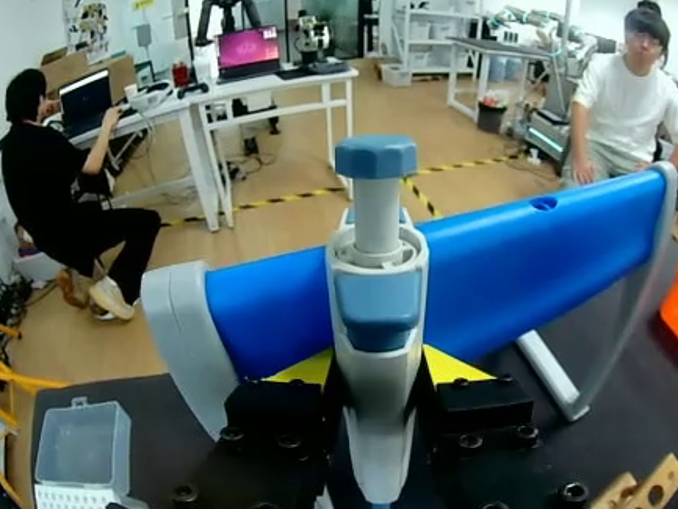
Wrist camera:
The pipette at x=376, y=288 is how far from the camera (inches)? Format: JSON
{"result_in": 2.9}

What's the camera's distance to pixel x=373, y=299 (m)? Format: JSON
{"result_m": 0.073}

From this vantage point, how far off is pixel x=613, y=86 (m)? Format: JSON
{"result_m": 0.884}

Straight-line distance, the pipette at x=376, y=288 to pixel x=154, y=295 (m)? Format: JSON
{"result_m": 0.064}

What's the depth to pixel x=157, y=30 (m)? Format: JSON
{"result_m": 3.804}

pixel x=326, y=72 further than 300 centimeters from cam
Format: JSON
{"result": false}

